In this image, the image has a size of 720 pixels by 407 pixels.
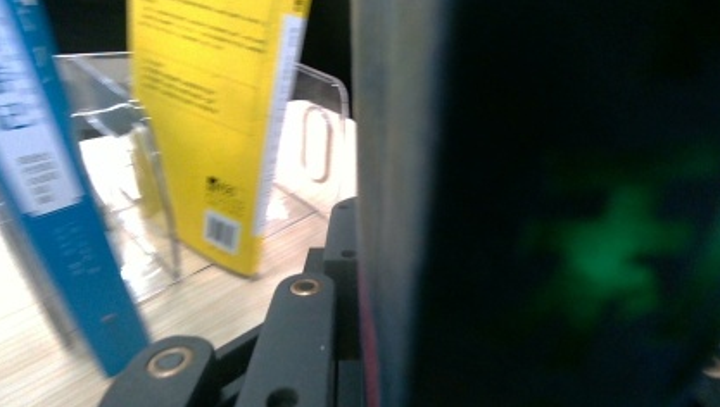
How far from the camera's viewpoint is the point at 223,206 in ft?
0.97

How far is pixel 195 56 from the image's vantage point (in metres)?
0.27

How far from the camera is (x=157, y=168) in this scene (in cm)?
24.2

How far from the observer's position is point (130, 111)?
0.741 ft

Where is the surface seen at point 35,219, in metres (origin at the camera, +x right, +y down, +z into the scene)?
(-0.141, 0.007, 0.162)

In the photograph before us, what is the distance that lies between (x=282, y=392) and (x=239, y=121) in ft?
0.79

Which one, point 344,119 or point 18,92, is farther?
point 344,119

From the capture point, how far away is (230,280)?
30.9 centimetres

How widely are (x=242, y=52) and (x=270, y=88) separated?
31 mm

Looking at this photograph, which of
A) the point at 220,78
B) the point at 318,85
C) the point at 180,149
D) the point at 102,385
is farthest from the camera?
the point at 318,85

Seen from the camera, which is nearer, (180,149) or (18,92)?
(18,92)

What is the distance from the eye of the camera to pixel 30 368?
0.23 metres

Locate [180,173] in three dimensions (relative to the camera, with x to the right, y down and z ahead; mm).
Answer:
(-147, -25, 306)

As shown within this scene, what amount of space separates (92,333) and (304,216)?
22.2 centimetres

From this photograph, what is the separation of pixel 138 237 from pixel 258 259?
0.12 metres

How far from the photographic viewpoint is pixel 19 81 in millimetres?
137

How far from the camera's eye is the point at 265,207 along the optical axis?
11.55 inches

